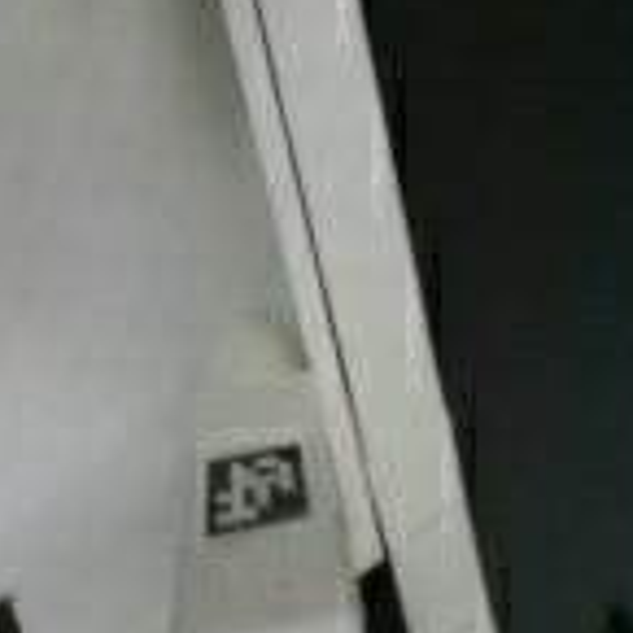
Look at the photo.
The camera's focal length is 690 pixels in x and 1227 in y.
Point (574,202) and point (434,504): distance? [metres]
I get 0.064 metres.

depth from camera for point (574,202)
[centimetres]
Somewhere near 19.7 centimetres.

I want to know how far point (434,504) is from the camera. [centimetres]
About 17.6 centimetres.

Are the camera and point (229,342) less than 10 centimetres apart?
no

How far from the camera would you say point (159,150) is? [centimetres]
Its depth is about 17.8 centimetres.

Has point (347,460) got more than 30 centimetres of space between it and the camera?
no

